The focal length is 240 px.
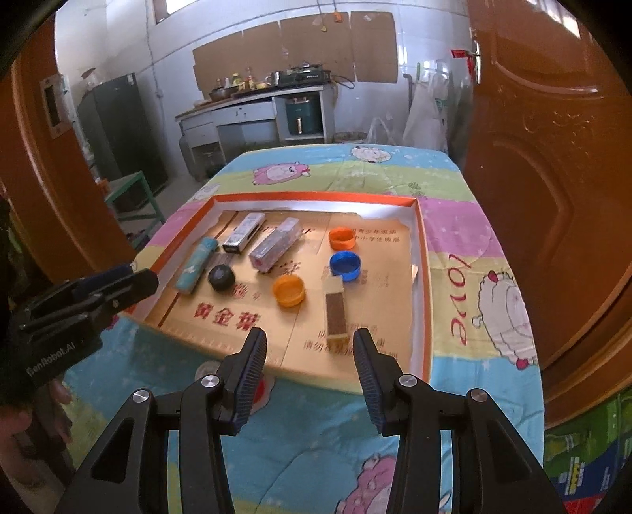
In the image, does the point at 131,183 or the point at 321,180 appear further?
the point at 131,183

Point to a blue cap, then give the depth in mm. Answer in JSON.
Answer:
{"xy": [346, 266], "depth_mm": 237}

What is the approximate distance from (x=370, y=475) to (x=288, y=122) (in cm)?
186.1

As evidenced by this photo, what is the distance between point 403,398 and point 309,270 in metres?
0.190

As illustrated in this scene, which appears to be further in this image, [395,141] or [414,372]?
[395,141]

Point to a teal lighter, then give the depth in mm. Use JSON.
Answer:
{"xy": [196, 266], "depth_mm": 265}

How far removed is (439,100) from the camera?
3.054 feet

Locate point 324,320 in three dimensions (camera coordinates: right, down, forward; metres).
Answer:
(0.011, 0.044, 0.212)

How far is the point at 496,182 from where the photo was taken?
585 mm

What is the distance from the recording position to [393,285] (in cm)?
22.6

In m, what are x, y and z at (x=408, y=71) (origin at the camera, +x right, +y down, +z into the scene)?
(0.750, -1.543, 1.304)

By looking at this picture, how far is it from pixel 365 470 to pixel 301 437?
5.2 centimetres

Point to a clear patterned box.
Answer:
(277,244)

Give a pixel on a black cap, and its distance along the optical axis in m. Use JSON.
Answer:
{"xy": [221, 278], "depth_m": 0.246}

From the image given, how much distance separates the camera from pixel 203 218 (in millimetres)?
335

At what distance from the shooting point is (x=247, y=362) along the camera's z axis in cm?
9.0

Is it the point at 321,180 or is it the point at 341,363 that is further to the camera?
the point at 321,180

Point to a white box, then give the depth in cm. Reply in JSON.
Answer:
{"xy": [243, 232], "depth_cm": 29.4}

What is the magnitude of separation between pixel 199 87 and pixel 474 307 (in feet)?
8.711

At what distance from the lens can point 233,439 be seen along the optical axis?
14.7 centimetres

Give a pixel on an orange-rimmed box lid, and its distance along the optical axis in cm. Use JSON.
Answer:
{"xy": [422, 253], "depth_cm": 22.4}

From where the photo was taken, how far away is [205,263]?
276 mm

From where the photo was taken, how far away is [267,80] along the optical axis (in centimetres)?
156.2
